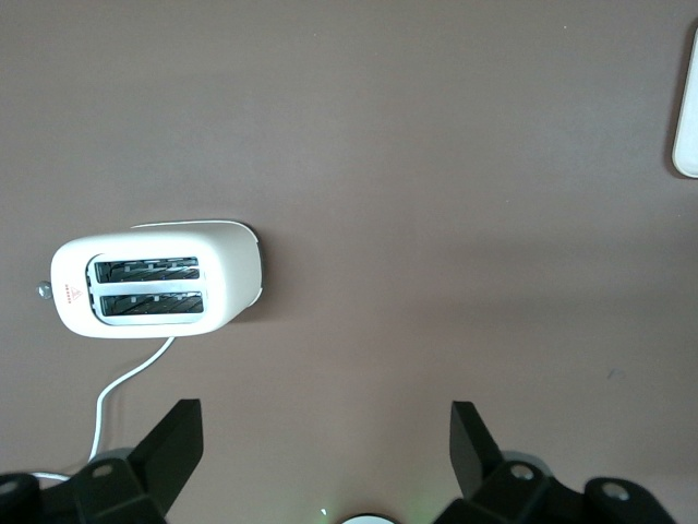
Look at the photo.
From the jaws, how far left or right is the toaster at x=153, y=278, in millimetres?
Left 241 millimetres
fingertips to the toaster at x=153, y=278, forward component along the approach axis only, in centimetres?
37 centimetres
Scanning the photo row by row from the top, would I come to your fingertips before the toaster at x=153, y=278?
No
